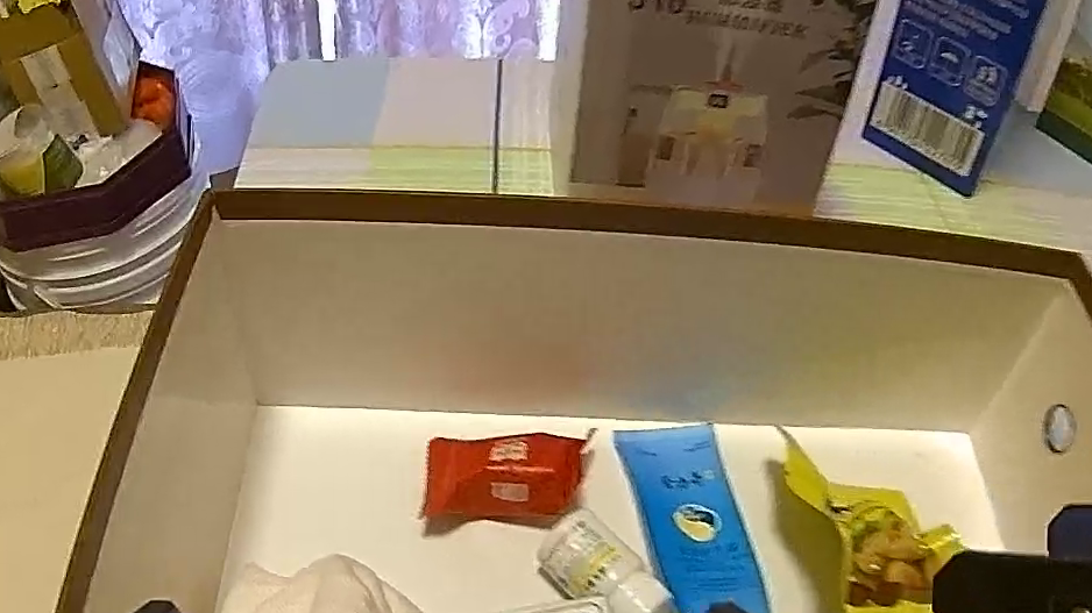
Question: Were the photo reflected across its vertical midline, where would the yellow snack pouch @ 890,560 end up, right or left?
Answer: left

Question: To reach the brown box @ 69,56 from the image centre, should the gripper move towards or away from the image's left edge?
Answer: towards

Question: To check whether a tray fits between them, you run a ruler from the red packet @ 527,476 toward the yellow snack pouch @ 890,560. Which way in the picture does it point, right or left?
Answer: right

